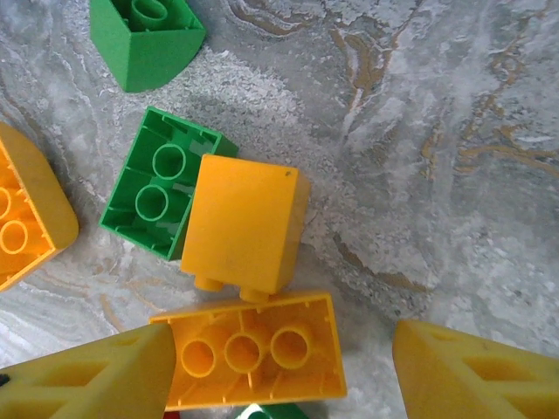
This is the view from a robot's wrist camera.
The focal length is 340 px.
Q: True or false: from the camera, it is false that the green brick at 162,192 is right of the upside-down orange brick at 253,349?
A: true
Q: If this image were displayed normally, would the green brick at 162,192 show up on the left or right half?
A: left
